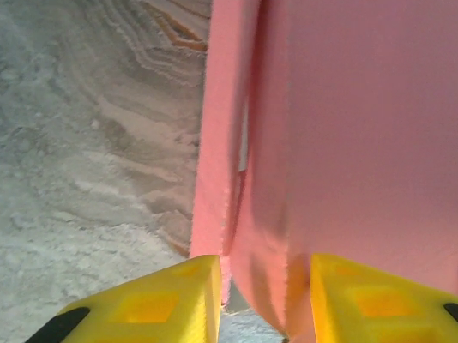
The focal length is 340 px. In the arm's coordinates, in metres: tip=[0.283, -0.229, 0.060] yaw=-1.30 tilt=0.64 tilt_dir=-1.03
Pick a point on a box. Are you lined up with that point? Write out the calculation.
Box: pixel (383, 111)
Spot straight below the gripper: (229, 240)
Gap right in the picture: about 0.077 m
Gap up in the picture: about 0.033 m
Picture right, in the arm's axes = (cos(yaw), sin(yaw)) = (cos(-1.30), sin(-1.30)) = (0.267, -0.964)
Picture up, in the arm's axes = (-sin(yaw), cos(yaw)) = (0.964, 0.267)
Move = gap right * picture right + gap up * picture up = 0.077 * (0.267, -0.964) + 0.033 * (0.964, 0.267) = (0.052, -0.065) m
Goal = tip + move = (0.283, -0.229) + (0.052, -0.065) = (0.335, -0.294) m
Distance to move = sqrt(0.052^2 + (-0.065)^2) = 0.083 m
Lined up (within 0.02 m)? 0.083 >= 0.02, so no
